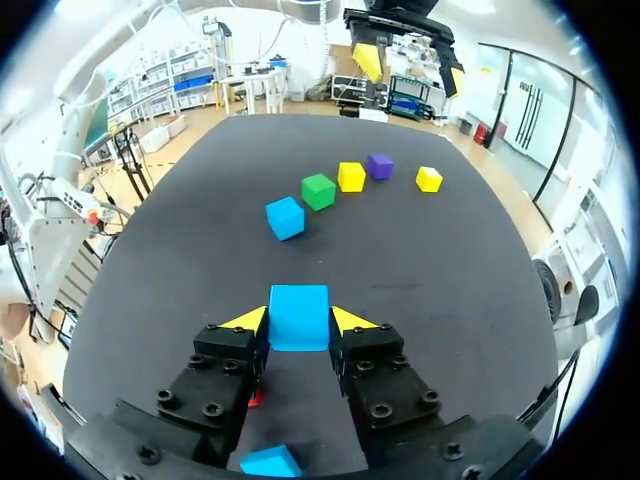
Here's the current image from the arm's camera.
<question>How far off is point (342, 72) from whoever took this picture?
[A] 2.766 meters [B] 6.002 meters</question>
<answer>A</answer>
<question>Not the pixel distance, the real one: how far is point (376, 200) from the blue cube located at (298, 316)?
[A] 0.462 meters [B] 0.224 meters</question>
<answer>B</answer>
<question>Point (187, 347) vs the blue cube located at (298, 316): is the first one nearer the camera?
[A] Yes [B] No</question>
<answer>B</answer>
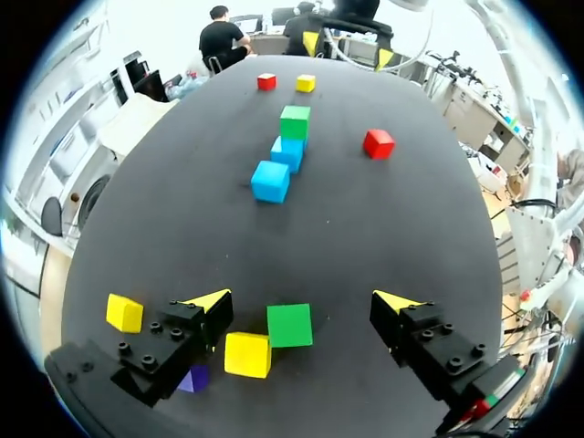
<question>How far off is the green cube located at (289, 325) from whoever took this picture?
[A] 0.069 meters [B] 0.119 meters</question>
<answer>B</answer>
<question>Not the pixel distance, the real one: how far is point (391, 249) from the green cube located at (289, 325)?
[A] 0.245 meters [B] 0.064 meters [C] 0.480 meters [D] 0.125 meters</question>
<answer>D</answer>
<question>Point (434, 200) vs point (391, 249): is the first one nearer the camera?
[A] No [B] Yes</question>
<answer>A</answer>
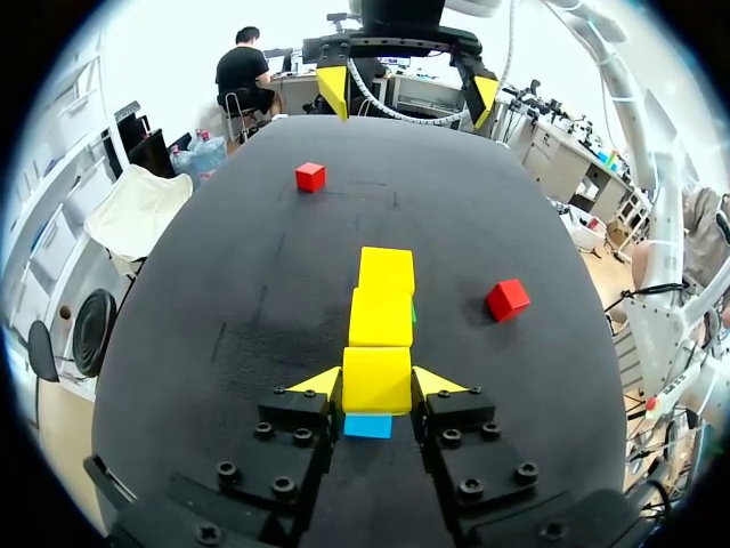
<question>How far off is point (503, 225) from whoever took this picture?
[A] 0.319 meters [B] 0.889 meters [C] 0.533 meters [D] 1.484 meters</question>
<answer>A</answer>
<question>Not the pixel distance, the real one: how far is the blue cube located at (368, 425) from point (503, 225)?
[A] 0.321 meters [B] 0.776 meters [C] 0.499 meters [D] 0.207 meters</question>
<answer>A</answer>
<question>The blue cube located at (368, 425) vs the yellow cube located at (378, 378): is the first one nearer the camera?
[A] Yes [B] No</question>
<answer>B</answer>
